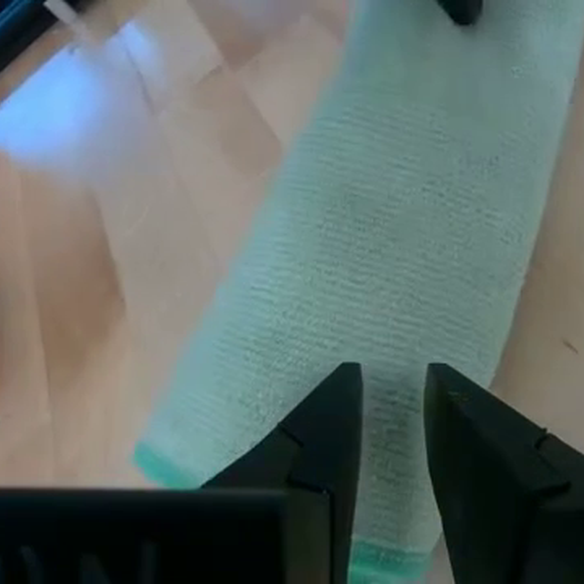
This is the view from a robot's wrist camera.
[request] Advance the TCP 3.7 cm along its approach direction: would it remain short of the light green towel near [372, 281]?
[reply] nope
